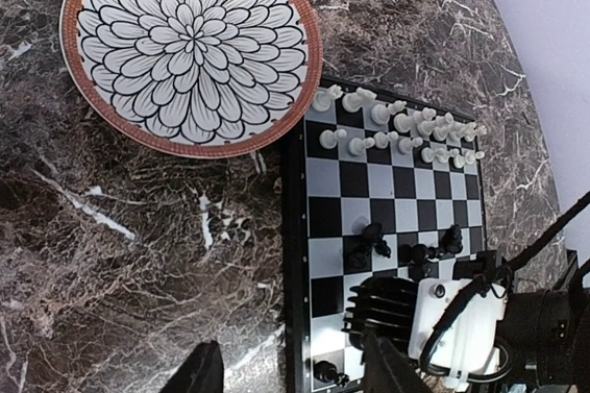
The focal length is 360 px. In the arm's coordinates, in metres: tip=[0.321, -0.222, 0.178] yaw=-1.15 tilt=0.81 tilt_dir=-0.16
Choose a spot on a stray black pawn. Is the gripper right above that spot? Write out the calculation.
Stray black pawn: pixel (325, 371)
Going straight down, the gripper lands at: (174, 294)
Gap right in the picture ≈ 0.111 m
Gap up in the picture ≈ -0.068 m
Picture right, in the arm's axes = (cos(yaw), sin(yaw)) = (cos(-1.15), sin(-1.15)) = (0.408, -0.913)
Picture up, in the arm's axes = (-sin(yaw), cos(yaw)) = (0.913, 0.408)
Move = gap right · picture right + gap up · picture up = 0.111 · (0.408, -0.913) + (-0.068) · (0.913, 0.408) = (-0.017, -0.129) m
Target = tip + move = (0.321, -0.222) + (-0.017, -0.129) = (0.304, -0.351) m
Length of the move = √((-0.017)² + (-0.129)²) = 0.130 m
Lined up (within 0.02 m)? 0.130 ≥ 0.02, so no
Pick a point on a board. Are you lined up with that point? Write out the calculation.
Board: pixel (337, 192)
Going straight down, the gripper lands at: (174, 294)
Gap right in the picture ≈ 0.127 m
Gap up in the picture ≈ 0.079 m
Picture right, in the arm's axes = (cos(yaw), sin(yaw)) = (cos(-1.15), sin(-1.15)) = (0.408, -0.913)
Picture up, in the arm's axes = (-sin(yaw), cos(yaw)) = (0.913, 0.408)
Move = gap right · picture right + gap up · picture up = 0.127 · (0.408, -0.913) + 0.079 · (0.913, 0.408) = (0.124, -0.084) m
Target = tip + move = (0.321, -0.222) + (0.124, -0.084) = (0.445, -0.306) m
Length of the move = √(0.124² + (-0.084)²) = 0.150 m
Lined up (within 0.02 m)? 0.150 ≥ 0.02, so no
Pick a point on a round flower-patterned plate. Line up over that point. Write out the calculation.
Round flower-patterned plate: pixel (191, 40)
Going straight down, the gripper lands at: (174, 294)
Gap right in the picture ≈ -0.001 m
Gap up in the picture ≈ 0.191 m
Picture right, in the arm's axes = (cos(yaw), sin(yaw)) = (cos(-1.15), sin(-1.15)) = (0.408, -0.913)
Picture up, in the arm's axes = (-sin(yaw), cos(yaw)) = (0.913, 0.408)
Move = gap right · picture right + gap up · picture up = -0.001 · (0.408, -0.913) + 0.191 · (0.913, 0.408) = (0.174, 0.079) m
Target = tip + move = (0.321, -0.222) + (0.174, 0.079) = (0.495, -0.143) m
Length of the move = √(0.174² + 0.079²) = 0.191 m
Lined up to begin with (within 0.02 m)? 0.191 ≥ 0.02, so no
